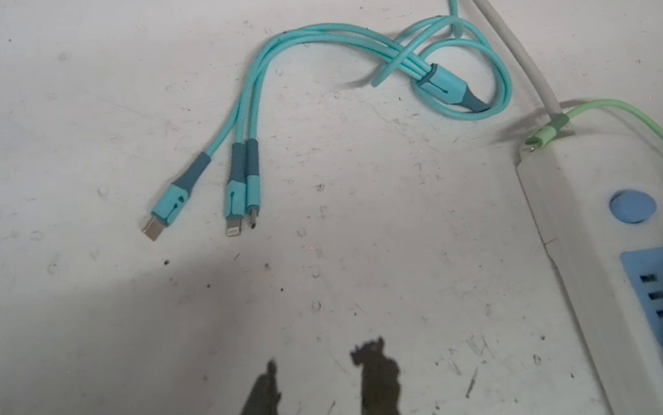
**Compute the norm of the vector from point (385, 41) to point (517, 106).
Options: 8.4 cm | 4.0 cm**
8.4 cm

**Tell me how far it is between point (109, 238) and point (115, 404).
Options: 21.2 cm | 2.9 cm | 10.9 cm | 5.6 cm**
5.6 cm

**Of point (517, 106) and point (229, 303), which is a longer way from the camera?
Options: point (517, 106) | point (229, 303)**
point (517, 106)

**For point (385, 41) and point (115, 404), how much farther from the camera is the first?
Options: 3.2 cm | 12.4 cm | 6.3 cm**
6.3 cm

